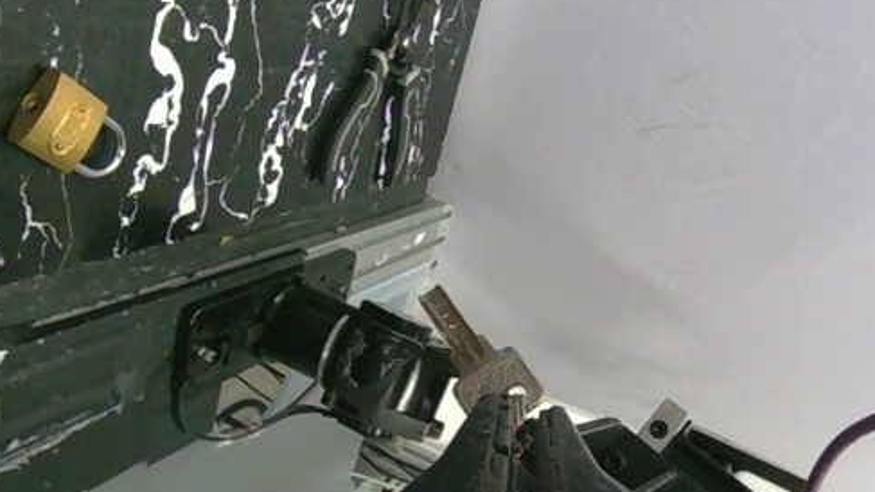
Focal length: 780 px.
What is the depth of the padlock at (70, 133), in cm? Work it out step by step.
Real size ~ 3.6 cm
Edges: (51, 164), (94, 95)
Apparent size = sqrt((94 - 51)**2 + (164 - 95)**2) = 81 px
Depth = focal length * real size / apparent size = 780 * 3.6 / 81 = 34.7 cm
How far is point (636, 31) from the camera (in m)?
0.710
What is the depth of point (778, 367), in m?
0.759
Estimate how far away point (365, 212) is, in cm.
67.5
